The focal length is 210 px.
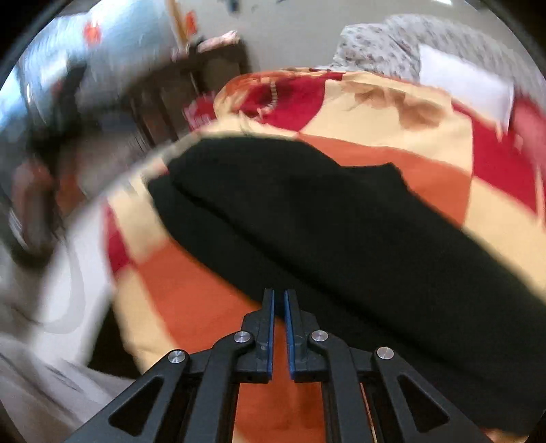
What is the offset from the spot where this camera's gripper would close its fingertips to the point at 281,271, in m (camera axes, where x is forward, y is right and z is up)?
(0.018, 0.004, 0.016)

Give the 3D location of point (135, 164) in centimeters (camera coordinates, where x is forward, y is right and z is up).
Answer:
(162.2, -134.4, 75.9)

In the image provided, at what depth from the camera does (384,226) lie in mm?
135

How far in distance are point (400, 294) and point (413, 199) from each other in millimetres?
95

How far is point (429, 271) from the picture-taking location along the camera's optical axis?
0.113 m

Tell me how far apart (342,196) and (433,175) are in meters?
0.136

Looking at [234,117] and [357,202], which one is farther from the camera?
[234,117]

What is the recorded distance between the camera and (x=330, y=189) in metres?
0.161

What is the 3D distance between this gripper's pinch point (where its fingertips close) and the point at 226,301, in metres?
0.044

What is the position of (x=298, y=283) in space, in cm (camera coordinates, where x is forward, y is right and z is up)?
(13.9, 1.6, -2.8)

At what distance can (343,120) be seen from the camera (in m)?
0.271

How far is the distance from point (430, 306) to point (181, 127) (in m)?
2.066

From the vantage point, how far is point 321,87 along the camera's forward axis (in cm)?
30.0

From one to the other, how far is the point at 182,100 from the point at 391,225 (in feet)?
8.019

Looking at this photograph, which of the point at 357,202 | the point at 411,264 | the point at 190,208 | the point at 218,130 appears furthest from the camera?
the point at 218,130

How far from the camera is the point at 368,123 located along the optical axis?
0.816 ft

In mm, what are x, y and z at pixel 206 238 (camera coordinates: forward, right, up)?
(184, -62, 3)

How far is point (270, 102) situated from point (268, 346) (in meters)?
0.462

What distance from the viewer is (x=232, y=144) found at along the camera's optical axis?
0.233m

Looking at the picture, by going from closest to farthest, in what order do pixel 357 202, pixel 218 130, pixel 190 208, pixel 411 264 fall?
pixel 411 264, pixel 357 202, pixel 190 208, pixel 218 130

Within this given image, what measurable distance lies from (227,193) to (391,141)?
0.219m

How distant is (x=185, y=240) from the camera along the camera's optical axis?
192mm

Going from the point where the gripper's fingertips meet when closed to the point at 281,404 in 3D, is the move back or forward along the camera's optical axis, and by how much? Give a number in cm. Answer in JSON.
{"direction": "back", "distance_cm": 2.6}

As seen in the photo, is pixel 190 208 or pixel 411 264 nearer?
pixel 411 264

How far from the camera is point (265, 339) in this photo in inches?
2.96

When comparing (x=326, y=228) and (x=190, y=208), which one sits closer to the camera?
(x=326, y=228)

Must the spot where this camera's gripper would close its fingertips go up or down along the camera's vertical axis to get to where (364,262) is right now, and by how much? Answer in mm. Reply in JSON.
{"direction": "up", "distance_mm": 23}
